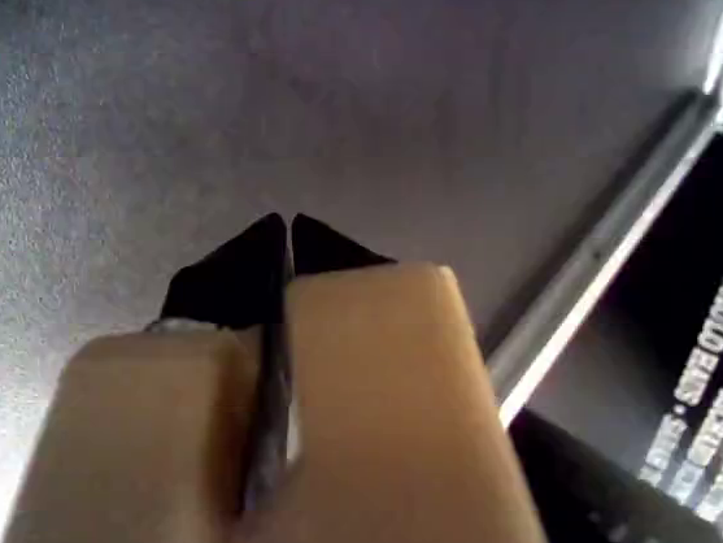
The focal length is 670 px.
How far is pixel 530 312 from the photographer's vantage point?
43.0cm

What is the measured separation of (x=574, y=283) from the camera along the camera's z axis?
17.42 inches

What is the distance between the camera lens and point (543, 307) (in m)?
0.433

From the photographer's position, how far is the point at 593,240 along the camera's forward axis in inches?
17.84
